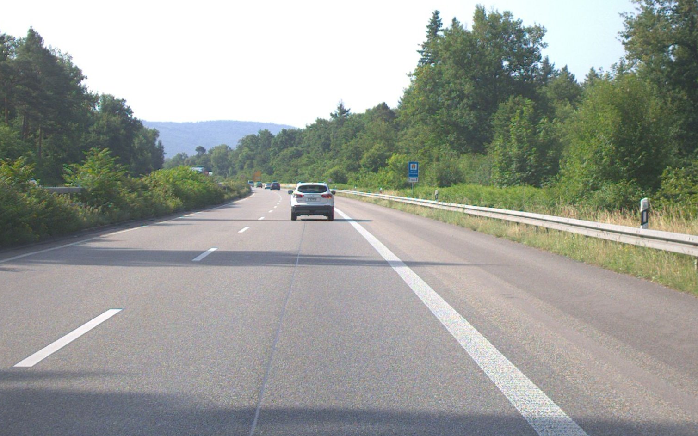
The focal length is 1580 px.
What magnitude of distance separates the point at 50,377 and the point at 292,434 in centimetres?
315

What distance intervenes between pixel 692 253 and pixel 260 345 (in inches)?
562

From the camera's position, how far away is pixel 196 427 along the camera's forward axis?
9797 mm

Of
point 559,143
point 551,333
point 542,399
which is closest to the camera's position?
point 542,399

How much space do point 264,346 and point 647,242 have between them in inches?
627

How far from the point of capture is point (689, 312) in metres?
18.6

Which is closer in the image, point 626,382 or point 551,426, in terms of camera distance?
point 551,426

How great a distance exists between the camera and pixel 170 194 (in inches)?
2754

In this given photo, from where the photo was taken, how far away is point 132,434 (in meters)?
9.45

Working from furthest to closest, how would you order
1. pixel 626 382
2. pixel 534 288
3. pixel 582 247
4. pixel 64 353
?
pixel 582 247, pixel 534 288, pixel 64 353, pixel 626 382

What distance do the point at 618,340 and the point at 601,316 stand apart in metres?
2.58

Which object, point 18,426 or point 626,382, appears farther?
point 626,382

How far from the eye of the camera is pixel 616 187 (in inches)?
1916

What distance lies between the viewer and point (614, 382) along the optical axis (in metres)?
12.1

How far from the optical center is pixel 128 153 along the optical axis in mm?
59412

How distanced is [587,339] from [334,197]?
49.3 metres

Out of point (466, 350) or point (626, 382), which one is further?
point (466, 350)

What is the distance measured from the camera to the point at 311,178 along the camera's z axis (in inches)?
2536

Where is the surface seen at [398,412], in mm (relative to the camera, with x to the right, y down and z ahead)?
(324, 1265, 10397)

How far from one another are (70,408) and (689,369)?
5261mm

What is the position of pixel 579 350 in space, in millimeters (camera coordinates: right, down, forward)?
(2084, 1194, 14350)

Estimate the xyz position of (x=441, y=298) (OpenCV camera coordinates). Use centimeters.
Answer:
(119, 102, 2030)

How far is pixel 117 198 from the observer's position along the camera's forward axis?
54.4 m
